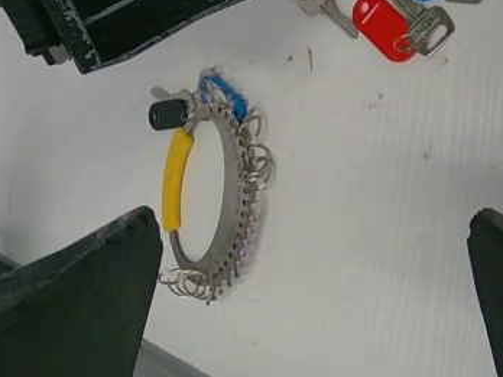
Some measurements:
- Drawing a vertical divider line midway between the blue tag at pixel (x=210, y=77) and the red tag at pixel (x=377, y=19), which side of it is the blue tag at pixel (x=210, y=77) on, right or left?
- Left.
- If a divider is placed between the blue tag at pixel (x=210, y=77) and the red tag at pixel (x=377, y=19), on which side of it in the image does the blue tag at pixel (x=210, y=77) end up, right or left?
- Left.
